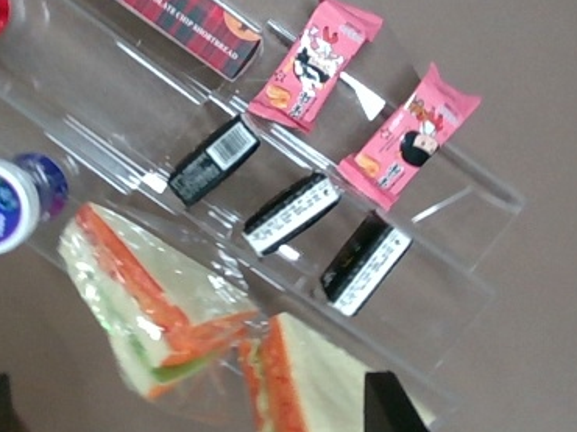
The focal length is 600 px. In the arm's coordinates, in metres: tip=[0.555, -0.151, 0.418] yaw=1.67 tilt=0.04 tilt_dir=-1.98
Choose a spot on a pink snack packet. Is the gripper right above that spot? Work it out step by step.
Pink snack packet: pixel (337, 30)
Where the gripper would land: (241, 181)
Error right in the image ≈ 0.083 m
Error up in the image ≈ 0.131 m
Image right, in the arm's axes = (cos(yaw), sin(yaw)) = (cos(1.67), sin(1.67)) = (-0.099, 0.995)
Image up, in the arm's axes = (-sin(yaw), cos(yaw)) = (-0.995, -0.099)
Move = error right * image right + error up * image up = 0.083 * (-0.099, 0.995) + 0.131 * (-0.995, -0.099) = (-0.139, 0.070) m
Goal = tip + move = (0.555, -0.151) + (-0.139, 0.070) = (0.416, -0.081) m
Distance to move = sqrt((-0.139)^2 + 0.070^2) = 0.156 m
Lined up (within 0.02 m)? 0.156 >= 0.02, so no
